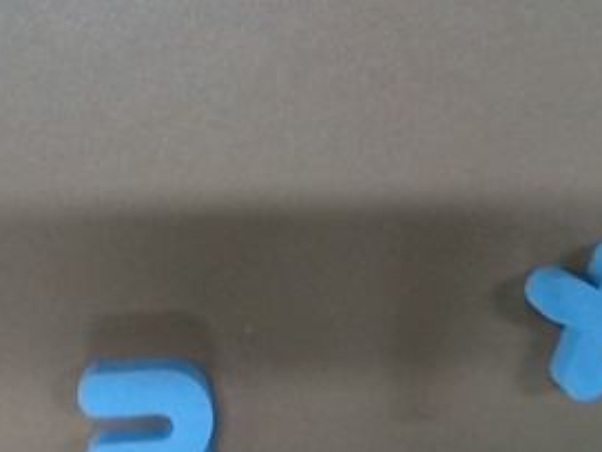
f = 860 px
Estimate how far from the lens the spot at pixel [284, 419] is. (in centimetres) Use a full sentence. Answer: The depth of the spot at pixel [284, 419] is 16.4 centimetres.
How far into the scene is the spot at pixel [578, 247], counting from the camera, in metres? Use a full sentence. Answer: From where the picture was taken, the spot at pixel [578, 247] is about 0.165 metres away.
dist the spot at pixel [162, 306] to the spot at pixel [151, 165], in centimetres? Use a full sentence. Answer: In the real scene, the spot at pixel [162, 306] and the spot at pixel [151, 165] are separated by 2.6 centimetres, point to point.
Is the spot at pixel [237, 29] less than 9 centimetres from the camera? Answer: No
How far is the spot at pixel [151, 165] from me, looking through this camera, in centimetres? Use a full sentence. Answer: The distance from the camera to the spot at pixel [151, 165] is 15.3 centimetres.
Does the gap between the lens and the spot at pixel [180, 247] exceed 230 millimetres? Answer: No
